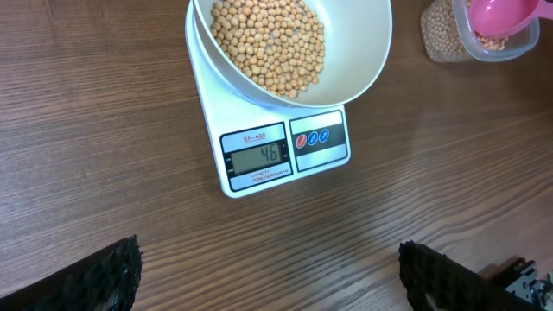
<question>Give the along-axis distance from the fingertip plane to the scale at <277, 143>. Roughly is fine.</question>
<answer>18 cm.</answer>
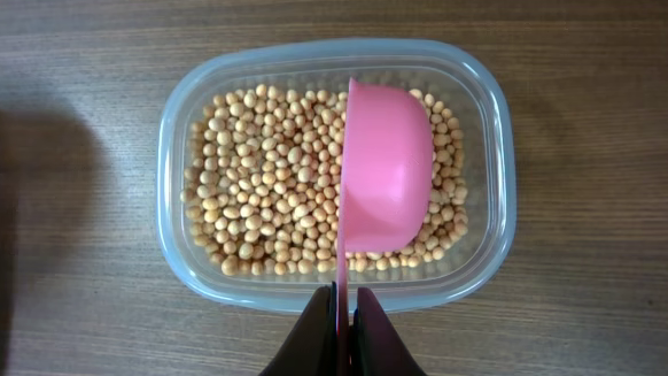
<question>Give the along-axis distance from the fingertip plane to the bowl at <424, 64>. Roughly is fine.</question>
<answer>10 cm.</answer>
